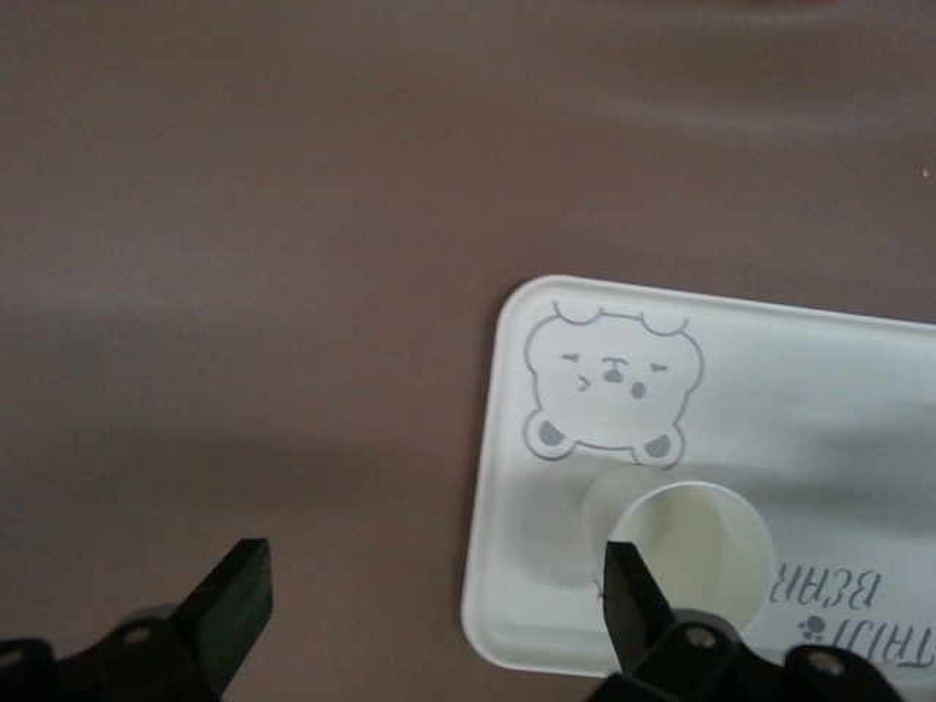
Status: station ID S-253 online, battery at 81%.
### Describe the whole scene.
A white tray with rounded corners lies on a plain brown surface and runs off the right side of the view. It has a grey line drawing of a bear and some upside-down grey lettering, and a white cup stands on it. Two black gripper jaws reach in from the bottom, one of them in front of the cup.

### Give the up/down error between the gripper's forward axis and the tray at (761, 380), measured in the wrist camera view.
34 millimetres up.

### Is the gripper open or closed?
Open

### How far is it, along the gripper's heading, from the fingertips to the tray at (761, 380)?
164 millimetres.

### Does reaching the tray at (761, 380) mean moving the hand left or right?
Right.

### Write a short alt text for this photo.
A white cup sits on a white tray with a cartoon bear drawing, seen from above with dark gripper jaws at the bottom edge.

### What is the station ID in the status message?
S-253

